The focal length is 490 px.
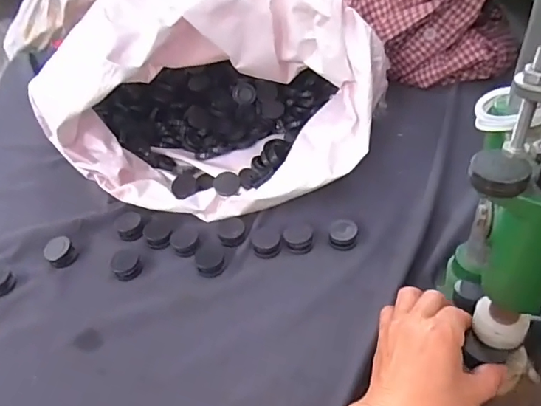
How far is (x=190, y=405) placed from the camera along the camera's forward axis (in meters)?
0.443

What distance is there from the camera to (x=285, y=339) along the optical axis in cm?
48.7

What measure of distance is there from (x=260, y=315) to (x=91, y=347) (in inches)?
6.77

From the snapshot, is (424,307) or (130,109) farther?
(130,109)

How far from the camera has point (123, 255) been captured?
578 millimetres

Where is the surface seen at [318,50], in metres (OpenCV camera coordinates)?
(0.059, -0.188, 0.600)

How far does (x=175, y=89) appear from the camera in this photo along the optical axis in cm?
74.8

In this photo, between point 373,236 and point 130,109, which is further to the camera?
point 130,109

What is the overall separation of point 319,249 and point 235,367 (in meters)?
0.170

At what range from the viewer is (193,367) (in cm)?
47.1

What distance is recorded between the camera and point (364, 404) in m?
0.350

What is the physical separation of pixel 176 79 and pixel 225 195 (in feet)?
0.816

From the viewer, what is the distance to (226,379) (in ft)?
1.509

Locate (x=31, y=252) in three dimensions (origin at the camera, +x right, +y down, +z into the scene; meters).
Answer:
(-0.291, 0.061, 0.594)

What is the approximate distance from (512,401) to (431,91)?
547mm

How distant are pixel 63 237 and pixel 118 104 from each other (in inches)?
10.08

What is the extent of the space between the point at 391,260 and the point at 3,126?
711 mm

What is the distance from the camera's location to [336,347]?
47.2 cm

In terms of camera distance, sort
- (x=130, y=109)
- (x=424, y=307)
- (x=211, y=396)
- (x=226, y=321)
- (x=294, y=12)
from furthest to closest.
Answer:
(x=130, y=109) → (x=294, y=12) → (x=226, y=321) → (x=211, y=396) → (x=424, y=307)

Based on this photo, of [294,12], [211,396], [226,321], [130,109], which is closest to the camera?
[211,396]

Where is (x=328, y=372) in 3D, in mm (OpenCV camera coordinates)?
(54, 156, 454)

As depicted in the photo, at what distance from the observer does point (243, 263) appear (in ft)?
1.851

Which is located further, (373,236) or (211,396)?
(373,236)
